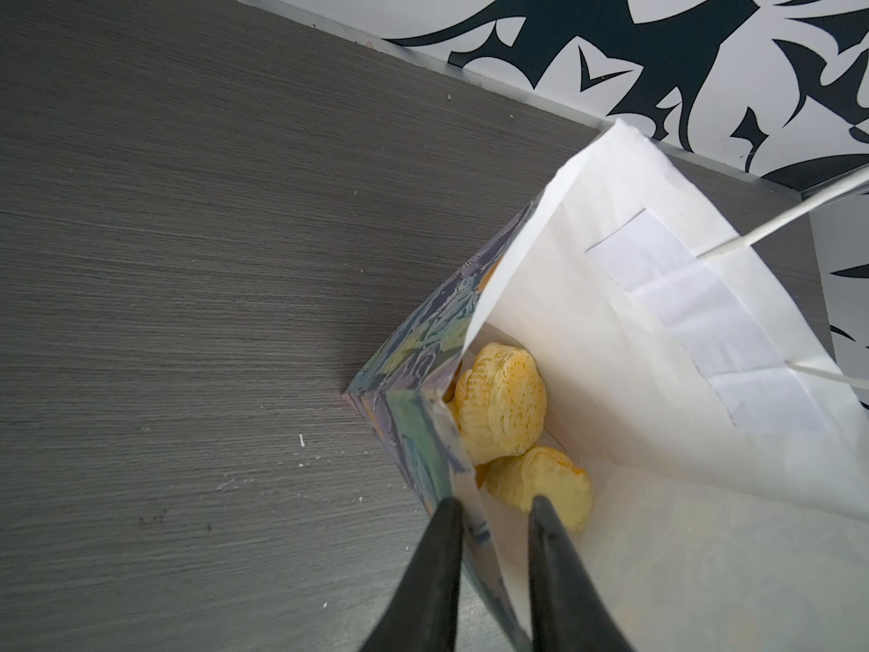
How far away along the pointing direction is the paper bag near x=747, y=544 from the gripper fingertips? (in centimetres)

5.4 cm

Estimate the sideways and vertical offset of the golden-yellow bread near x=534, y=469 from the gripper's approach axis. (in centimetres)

right by 3.1 cm / down by 9.0 cm

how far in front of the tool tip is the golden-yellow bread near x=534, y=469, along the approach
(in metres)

0.097 m

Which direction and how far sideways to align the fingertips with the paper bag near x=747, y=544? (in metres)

right by 0.135 m

